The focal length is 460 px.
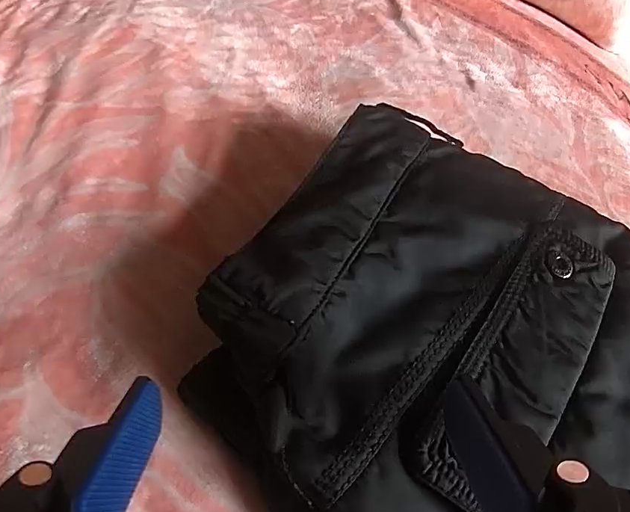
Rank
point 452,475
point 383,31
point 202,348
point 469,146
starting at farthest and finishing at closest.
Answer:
point 383,31
point 469,146
point 202,348
point 452,475

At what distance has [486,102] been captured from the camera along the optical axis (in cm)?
30.4

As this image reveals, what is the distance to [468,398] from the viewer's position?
0.328 ft

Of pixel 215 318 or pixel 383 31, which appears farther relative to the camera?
pixel 383 31

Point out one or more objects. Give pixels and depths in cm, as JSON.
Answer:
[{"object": "pink bed", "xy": [63, 137], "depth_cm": 21.3}, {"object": "black pants", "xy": [489, 339], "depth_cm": 14.6}]

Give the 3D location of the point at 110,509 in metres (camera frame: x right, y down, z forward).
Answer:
(-0.041, 0.051, 0.076)

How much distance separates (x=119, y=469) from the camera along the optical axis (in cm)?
8.3

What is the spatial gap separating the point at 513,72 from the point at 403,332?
1.001 ft

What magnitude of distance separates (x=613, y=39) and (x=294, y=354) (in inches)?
24.08

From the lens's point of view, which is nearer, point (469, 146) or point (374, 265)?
point (374, 265)

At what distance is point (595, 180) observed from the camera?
0.278 m

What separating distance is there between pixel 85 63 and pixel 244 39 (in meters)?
0.111

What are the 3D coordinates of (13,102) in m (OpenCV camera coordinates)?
(-0.183, -0.094, 0.224)

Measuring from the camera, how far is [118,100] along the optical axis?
0.770 feet

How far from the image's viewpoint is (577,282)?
0.160 m

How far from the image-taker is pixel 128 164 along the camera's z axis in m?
0.210

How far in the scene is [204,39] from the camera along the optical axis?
28.6 cm

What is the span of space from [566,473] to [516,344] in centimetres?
8.0
